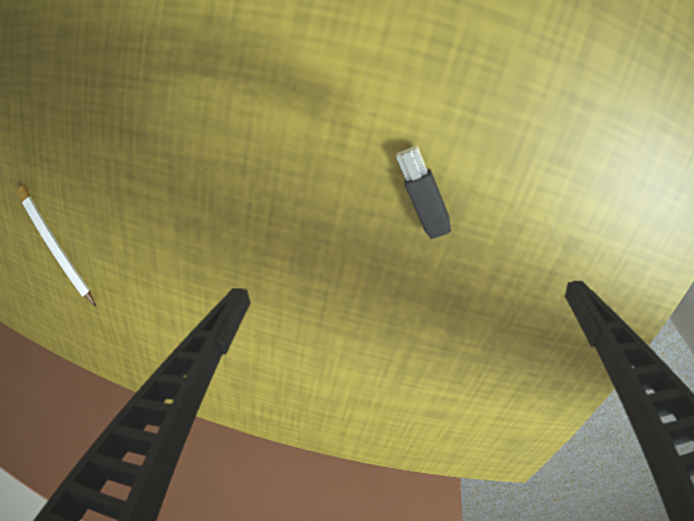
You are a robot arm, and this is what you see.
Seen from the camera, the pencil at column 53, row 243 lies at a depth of 284 mm.
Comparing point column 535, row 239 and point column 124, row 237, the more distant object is point column 124, row 237.
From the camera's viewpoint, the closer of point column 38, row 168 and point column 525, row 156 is point column 525, row 156.
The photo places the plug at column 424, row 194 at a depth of 205 mm.
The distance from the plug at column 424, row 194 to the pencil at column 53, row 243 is 308 mm.
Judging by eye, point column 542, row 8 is 154 mm from the camera.
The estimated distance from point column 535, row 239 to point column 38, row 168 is 374 mm.
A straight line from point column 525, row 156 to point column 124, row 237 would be 279 mm long.
